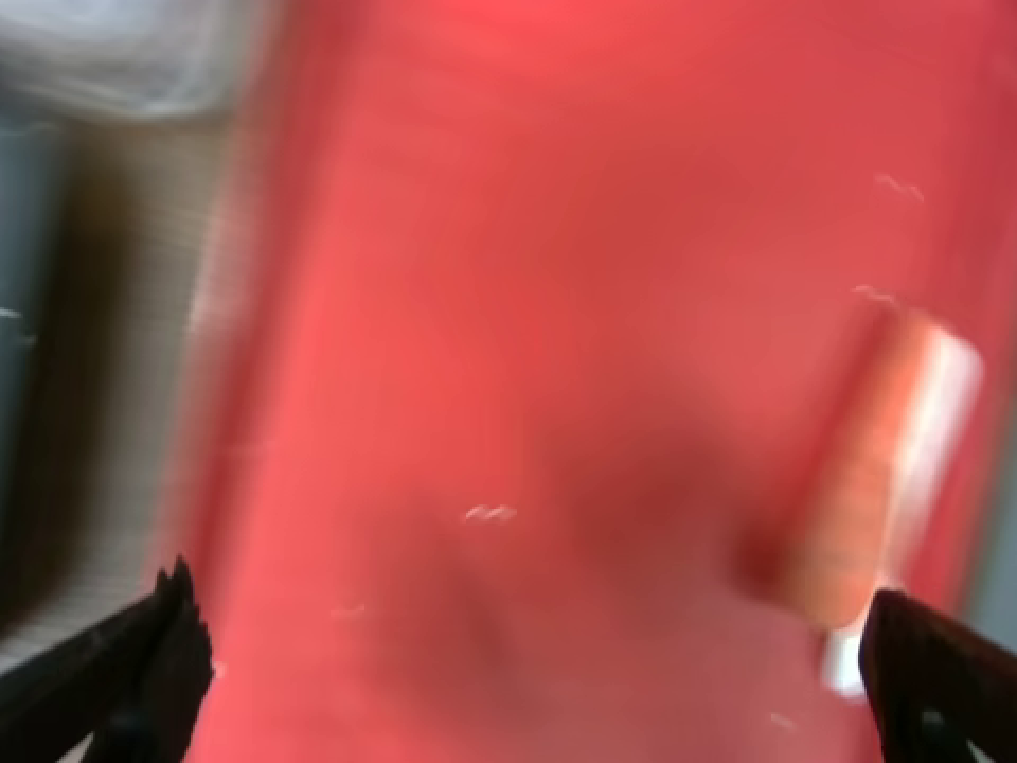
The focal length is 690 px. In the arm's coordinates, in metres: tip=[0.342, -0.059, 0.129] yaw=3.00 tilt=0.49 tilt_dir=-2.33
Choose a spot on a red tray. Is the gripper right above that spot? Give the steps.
Red tray: pixel (587, 208)
Spot straight below the gripper: (406, 460)
Gap right in the picture: about 0.062 m
Gap up in the picture: about 0.086 m
Picture right, in the arm's axes = (cos(yaw), sin(yaw)) = (cos(3.00), sin(3.00)) = (-0.990, 0.141)
Picture up, in the arm's axes = (-sin(yaw), cos(yaw)) = (-0.141, -0.990)
Move = gap right * picture right + gap up * picture up = 0.062 * (-0.990, 0.141) + 0.086 * (-0.141, -0.990) = (-0.074, -0.076) m
Target = tip + move = (0.342, -0.059) + (-0.074, -0.076) = (0.268, -0.135) m
Distance to move = sqrt((-0.074)^2 + (-0.076)^2) = 0.106 m
Lined up (within 0.02 m)? 0.106 >= 0.02, so no
